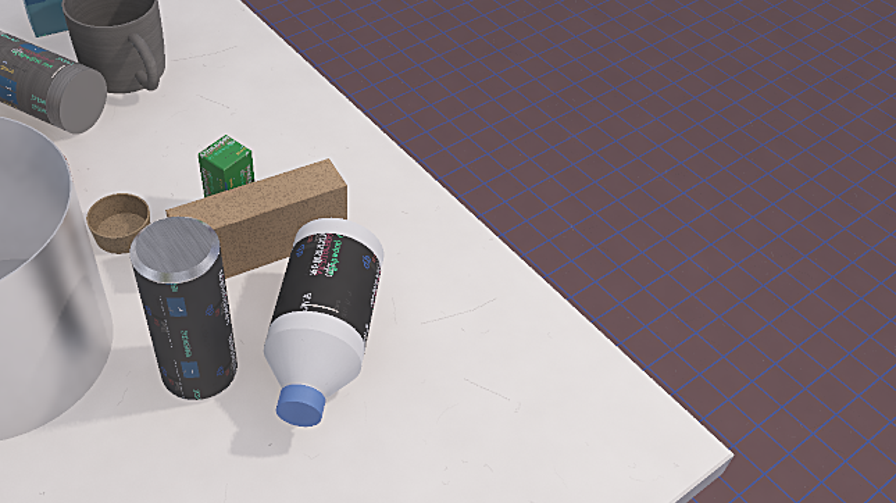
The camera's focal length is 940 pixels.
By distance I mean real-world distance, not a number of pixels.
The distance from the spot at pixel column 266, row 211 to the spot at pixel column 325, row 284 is 3.5 inches.
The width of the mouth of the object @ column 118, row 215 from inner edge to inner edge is 1.8 inches.
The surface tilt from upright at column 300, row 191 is 89 deg.
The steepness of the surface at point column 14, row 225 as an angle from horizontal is 89 deg.
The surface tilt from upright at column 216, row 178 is 0 deg.
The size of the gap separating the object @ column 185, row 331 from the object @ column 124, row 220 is 3.9 inches.
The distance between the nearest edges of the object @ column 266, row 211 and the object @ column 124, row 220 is 1.2 inches.
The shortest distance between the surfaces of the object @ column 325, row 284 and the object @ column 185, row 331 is 0.8 inches.
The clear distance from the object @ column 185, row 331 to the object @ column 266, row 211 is 1.8 inches.
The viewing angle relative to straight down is 42 deg.
